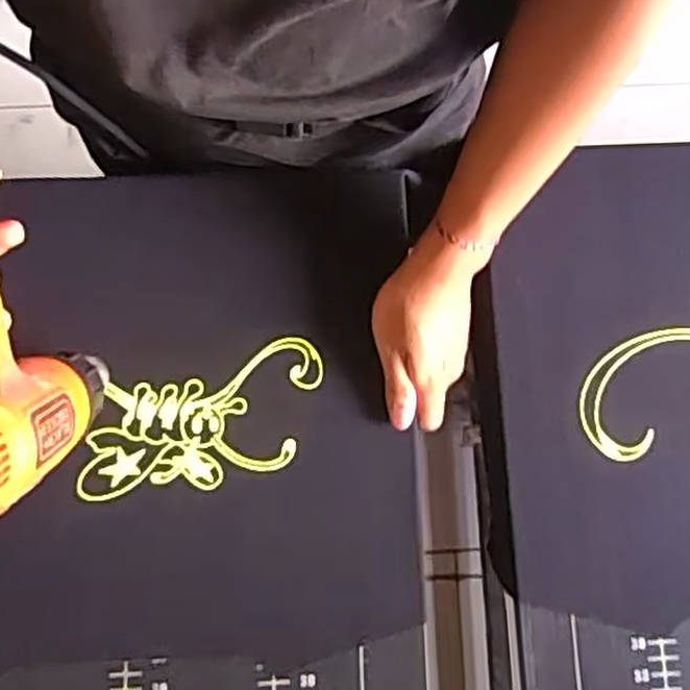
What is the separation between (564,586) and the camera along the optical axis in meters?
0.548

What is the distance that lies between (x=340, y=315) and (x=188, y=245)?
0.422 feet

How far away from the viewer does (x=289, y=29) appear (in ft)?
1.168

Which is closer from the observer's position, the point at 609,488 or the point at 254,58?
the point at 254,58

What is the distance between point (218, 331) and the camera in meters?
0.562

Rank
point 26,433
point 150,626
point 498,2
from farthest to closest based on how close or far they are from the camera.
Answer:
point 150,626 > point 498,2 > point 26,433

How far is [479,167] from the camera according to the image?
0.466 metres

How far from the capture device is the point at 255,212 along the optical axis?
561 millimetres

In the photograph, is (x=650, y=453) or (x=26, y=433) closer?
(x=26, y=433)

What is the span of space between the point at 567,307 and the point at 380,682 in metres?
0.297

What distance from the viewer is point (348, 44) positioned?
38.3 cm

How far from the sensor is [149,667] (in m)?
0.545

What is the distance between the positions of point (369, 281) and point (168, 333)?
0.510ft

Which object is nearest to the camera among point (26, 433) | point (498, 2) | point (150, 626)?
point (26, 433)

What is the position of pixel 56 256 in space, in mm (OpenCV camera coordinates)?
(-214, -68, 551)

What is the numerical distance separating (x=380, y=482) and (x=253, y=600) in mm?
118

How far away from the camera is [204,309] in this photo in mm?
564

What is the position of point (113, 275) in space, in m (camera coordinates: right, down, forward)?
(-0.174, -0.055, 0.560)

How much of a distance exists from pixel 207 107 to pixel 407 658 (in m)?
0.392

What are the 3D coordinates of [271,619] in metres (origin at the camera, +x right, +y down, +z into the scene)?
(-0.050, 0.184, 0.547)

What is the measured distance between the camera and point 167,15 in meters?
0.341

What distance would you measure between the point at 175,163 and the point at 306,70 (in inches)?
9.36

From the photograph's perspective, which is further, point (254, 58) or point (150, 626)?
point (150, 626)
